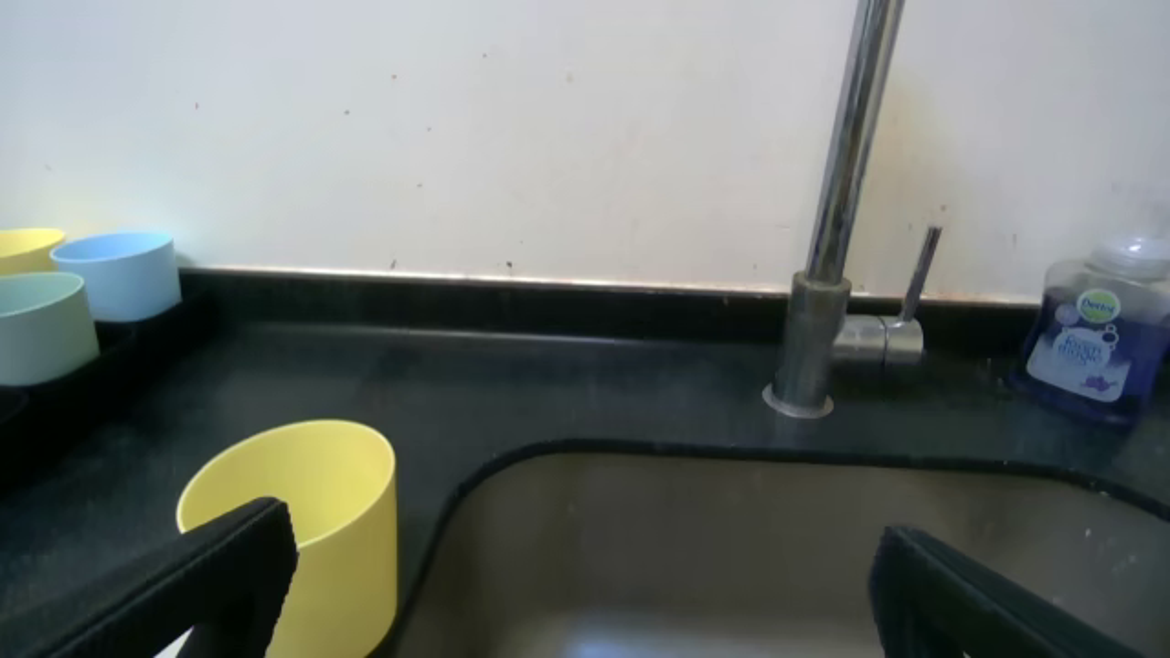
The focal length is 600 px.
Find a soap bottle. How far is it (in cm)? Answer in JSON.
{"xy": [1094, 348], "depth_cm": 40.6}
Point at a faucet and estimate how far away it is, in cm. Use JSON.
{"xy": [830, 337], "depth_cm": 39.5}
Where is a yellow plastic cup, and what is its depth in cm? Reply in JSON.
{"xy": [319, 463], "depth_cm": 26.8}
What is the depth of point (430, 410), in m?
0.426
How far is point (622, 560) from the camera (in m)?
0.415
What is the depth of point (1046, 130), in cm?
43.7
